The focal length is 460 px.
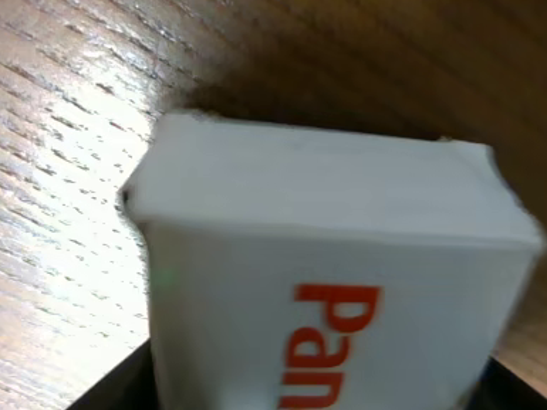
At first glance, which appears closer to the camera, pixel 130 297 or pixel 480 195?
pixel 480 195

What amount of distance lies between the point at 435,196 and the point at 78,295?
6.8cm

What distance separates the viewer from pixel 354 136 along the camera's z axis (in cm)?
7.1

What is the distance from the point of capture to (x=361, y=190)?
0.061 m

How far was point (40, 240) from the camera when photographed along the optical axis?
0.084m

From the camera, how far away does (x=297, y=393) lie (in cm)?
6.5

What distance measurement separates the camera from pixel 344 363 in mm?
63

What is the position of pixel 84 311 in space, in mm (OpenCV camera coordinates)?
(-37, 21, 91)

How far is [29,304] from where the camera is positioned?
0.091 meters

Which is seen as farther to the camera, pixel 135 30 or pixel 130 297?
pixel 130 297

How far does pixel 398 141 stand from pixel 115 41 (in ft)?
0.146

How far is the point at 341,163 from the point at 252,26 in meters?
0.023

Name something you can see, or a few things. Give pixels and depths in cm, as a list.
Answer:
- white box [324, 234]: 5.6 cm

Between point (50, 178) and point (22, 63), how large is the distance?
19mm

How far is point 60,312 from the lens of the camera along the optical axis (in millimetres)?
92

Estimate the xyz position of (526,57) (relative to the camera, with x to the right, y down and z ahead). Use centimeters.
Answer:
(3.7, -2.2, 6.6)

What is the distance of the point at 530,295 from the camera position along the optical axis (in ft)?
0.284
